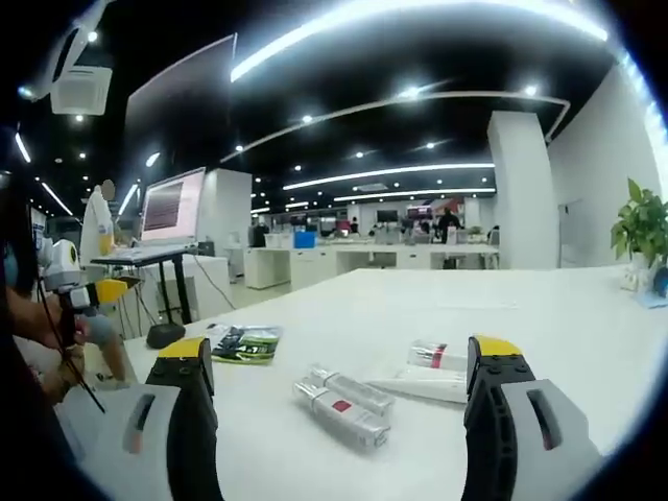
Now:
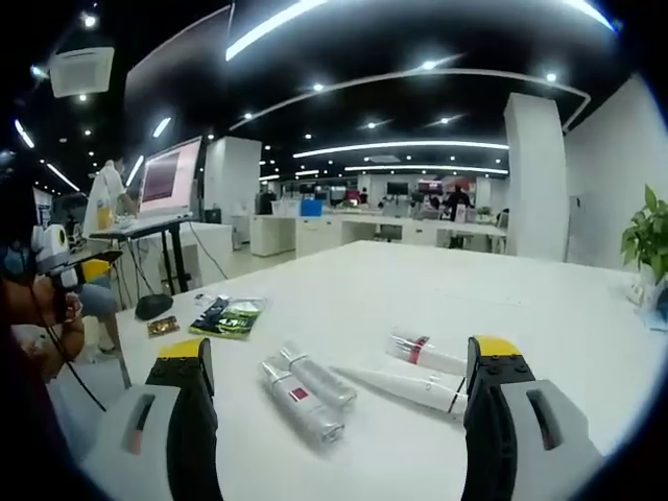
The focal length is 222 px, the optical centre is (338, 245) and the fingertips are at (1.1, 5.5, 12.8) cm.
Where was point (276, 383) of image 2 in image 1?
[315, 400]
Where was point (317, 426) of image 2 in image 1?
[367, 432]
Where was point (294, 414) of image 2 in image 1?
[340, 426]
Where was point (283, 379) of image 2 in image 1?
[320, 396]
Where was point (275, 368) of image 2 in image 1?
[309, 387]
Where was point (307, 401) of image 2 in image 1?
[351, 411]
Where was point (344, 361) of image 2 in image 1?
[370, 375]
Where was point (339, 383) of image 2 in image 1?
[376, 392]
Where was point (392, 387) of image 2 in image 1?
[422, 391]
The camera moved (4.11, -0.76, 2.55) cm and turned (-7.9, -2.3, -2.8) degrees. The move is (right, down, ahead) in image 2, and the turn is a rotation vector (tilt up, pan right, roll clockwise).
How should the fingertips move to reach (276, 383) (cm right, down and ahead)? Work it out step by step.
Same point in image 1: (315, 400)
Lens distortion: too large to triangulate
Depth ≈ 18.6 cm
Right of the camera ≈ -6.3 cm
Down from the camera ≈ 14.0 cm
Offset = (right, down, depth) - fingertips = (-6.3, 14.0, 18.6) - (1.1, 5.5, 12.8) = (-7.4, 8.5, 5.8) cm
Between the fingers? no
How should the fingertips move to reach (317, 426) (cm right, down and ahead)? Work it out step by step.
Same point in image 1: (367, 432)
Lens distortion: too large to triangulate
Depth ≈ 13.4 cm
Right of the camera ≈ -1.7 cm
Down from the camera ≈ 14.7 cm
Offset = (right, down, depth) - fingertips = (-1.7, 14.7, 13.4) - (1.1, 5.5, 12.8) = (-2.8, 9.2, 0.6) cm
Between the fingers? no
